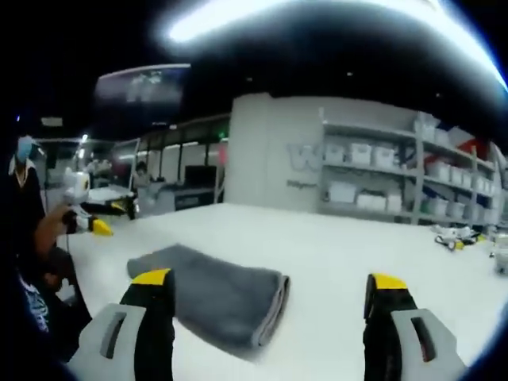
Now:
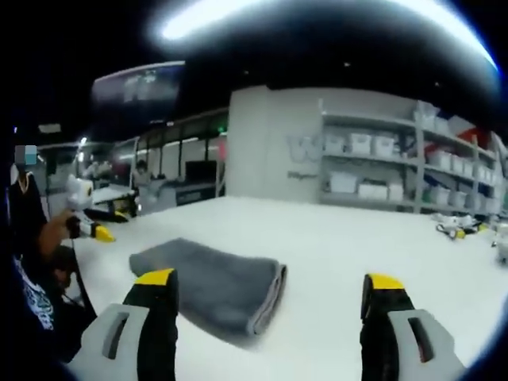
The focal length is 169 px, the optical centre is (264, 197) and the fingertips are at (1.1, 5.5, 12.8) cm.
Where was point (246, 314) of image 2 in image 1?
[251, 327]
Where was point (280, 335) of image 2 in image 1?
[284, 347]
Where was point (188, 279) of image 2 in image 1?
[188, 288]
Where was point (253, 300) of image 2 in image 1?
[256, 312]
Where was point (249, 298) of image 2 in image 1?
[252, 309]
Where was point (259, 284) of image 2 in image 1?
[261, 295]
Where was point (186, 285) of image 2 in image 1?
[185, 293]
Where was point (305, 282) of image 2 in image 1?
[308, 294]
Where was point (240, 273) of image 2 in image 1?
[242, 284]
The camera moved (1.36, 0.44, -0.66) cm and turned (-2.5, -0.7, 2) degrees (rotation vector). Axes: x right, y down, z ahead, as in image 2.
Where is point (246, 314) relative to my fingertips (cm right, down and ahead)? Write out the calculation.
Match in image 1: (251, 327)
Lens distortion: too large to triangulate
Depth by eye ≈ 18.8 cm
Right of the camera ≈ -2.4 cm
Down from the camera ≈ 15.8 cm
Offset = (right, down, depth) − fingertips = (-2.4, 15.8, 18.8) − (1.1, 5.5, 12.8) = (-3.5, 10.3, 6.0) cm
Is that point where the fingertips would close? no
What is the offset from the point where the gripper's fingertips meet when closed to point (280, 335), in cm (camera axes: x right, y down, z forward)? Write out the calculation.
Match in image 1: (284, 347)
Lens distortion: too large to triangulate
Depth by eye ≈ 17.6 cm
Right of the camera ≈ 2.3 cm
Down from the camera ≈ 19.2 cm
Offset = (right, down, depth) − fingertips = (2.3, 19.2, 17.6) − (1.1, 5.5, 12.8) = (1.2, 13.7, 4.8) cm
Is that point where the fingertips would close? no
